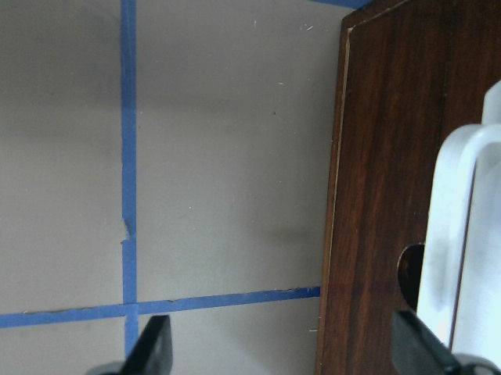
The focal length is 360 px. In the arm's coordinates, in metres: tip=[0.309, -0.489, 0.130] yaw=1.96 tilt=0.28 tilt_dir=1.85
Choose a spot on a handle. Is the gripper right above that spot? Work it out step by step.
Handle: at (462, 234)
Where the gripper would land: (221, 242)
Gap right in the picture: about 0.066 m
Gap up in the picture: about 0.041 m
Picture right, in the arm's axes = (cos(yaw), sin(yaw)) = (cos(1.96), sin(1.96)) = (-0.379, 0.925)
Picture up, in the arm's axes = (-sin(yaw), cos(yaw)) = (-0.925, -0.379)
Move = gap right * picture right + gap up * picture up = 0.066 * (-0.379, 0.925) + 0.041 * (-0.925, -0.379) = (-0.063, 0.046) m
Goal = tip + move = (0.309, -0.489) + (-0.063, 0.046) = (0.246, -0.443) m
Length of the move = sqrt((-0.063)^2 + 0.046^2) = 0.078 m
Lined up (within 0.02 m)? 0.078 >= 0.02, so no
